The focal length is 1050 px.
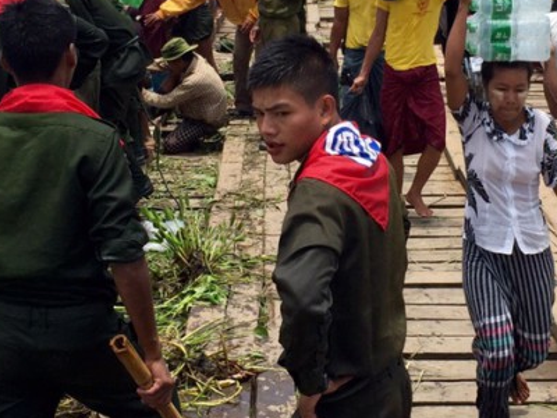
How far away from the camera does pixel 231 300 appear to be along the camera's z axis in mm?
4896

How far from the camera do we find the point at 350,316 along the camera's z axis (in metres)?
2.47

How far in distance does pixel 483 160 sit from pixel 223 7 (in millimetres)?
4779

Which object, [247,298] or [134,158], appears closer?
[247,298]

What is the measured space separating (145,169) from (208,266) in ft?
6.97

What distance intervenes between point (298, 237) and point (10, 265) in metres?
0.83

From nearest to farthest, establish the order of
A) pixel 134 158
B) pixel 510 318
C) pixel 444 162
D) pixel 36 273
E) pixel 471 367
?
1. pixel 36 273
2. pixel 510 318
3. pixel 471 367
4. pixel 134 158
5. pixel 444 162

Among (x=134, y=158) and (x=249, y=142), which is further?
(x=249, y=142)

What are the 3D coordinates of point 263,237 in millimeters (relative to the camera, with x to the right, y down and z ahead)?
(-75, 150, 5693)

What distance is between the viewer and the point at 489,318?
368cm

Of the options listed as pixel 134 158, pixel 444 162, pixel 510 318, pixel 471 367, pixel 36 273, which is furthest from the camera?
pixel 444 162

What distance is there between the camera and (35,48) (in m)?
2.80

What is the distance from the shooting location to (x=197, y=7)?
8128mm

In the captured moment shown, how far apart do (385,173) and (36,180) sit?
888 mm

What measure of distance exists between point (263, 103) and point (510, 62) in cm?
152

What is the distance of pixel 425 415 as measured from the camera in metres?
4.07

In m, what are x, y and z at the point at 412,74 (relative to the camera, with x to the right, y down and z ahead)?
(0.74, -0.74, 5.74)

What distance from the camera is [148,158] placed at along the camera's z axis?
730 cm

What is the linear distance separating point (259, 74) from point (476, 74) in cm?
158

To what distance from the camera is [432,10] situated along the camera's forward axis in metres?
5.75

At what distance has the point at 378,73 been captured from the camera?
19.8ft

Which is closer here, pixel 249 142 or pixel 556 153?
pixel 556 153

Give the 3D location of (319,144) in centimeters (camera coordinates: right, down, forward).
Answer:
(10, -16, 251)
